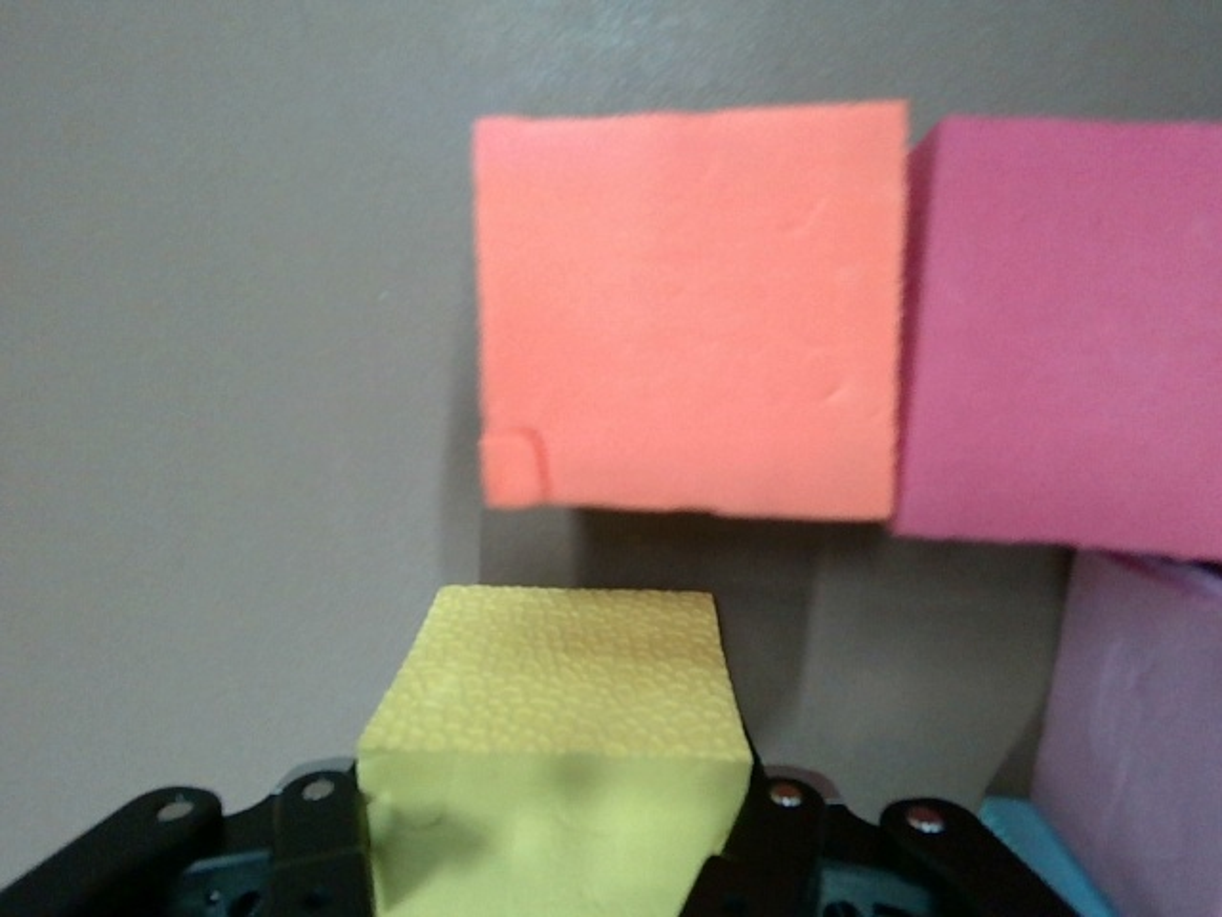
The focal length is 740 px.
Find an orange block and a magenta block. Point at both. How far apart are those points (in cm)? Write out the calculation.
Orange block: pixel (686, 304), depth ≈ 10.8 cm
Magenta block: pixel (1068, 344), depth ≈ 10.2 cm
Offset in the image plane ≈ 5.3 cm
Depth offset = 10.8 − 10.2 = 0.6 cm
Straight-line distance = √(offset in the image plane² + depth offset²) = √(5.3² + 0.6²) = 5.3 cm
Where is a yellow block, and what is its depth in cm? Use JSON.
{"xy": [554, 736], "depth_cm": 11.4}
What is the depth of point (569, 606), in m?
0.157
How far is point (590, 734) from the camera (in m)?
0.115
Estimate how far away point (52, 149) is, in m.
0.178
